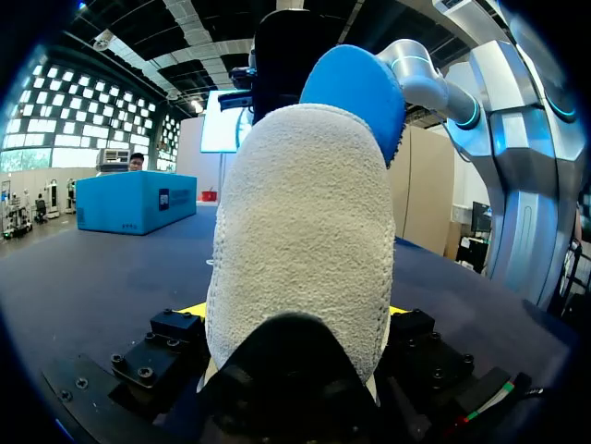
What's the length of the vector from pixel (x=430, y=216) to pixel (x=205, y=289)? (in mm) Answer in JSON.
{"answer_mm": 2882}

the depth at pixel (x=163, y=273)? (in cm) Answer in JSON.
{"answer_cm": 19.9}

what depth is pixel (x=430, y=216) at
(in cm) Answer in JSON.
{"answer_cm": 224.4}

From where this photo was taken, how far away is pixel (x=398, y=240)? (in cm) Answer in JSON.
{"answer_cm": 44.7}

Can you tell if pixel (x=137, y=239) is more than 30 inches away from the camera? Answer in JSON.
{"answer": false}

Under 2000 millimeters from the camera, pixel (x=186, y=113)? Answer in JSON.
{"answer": false}

